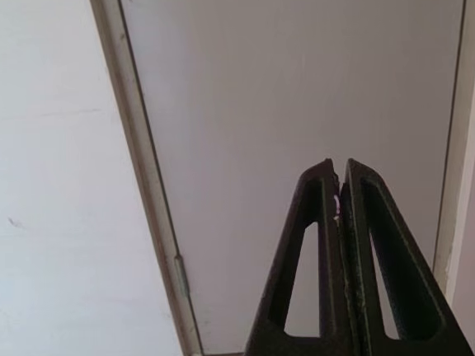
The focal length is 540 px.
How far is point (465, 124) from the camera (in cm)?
89.3
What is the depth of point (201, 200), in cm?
97.5
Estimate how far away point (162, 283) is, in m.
1.038
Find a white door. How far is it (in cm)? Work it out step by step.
Location: (291, 62)
Endpoints: (151, 125), (449, 125)
Apparent size = 449 − 151 = 298 px
Physical size ≈ 49.5 cm
Depth = focal length × physical size ÷ apparent size = 540 × 49.5 ÷ 298 = 89.7 cm
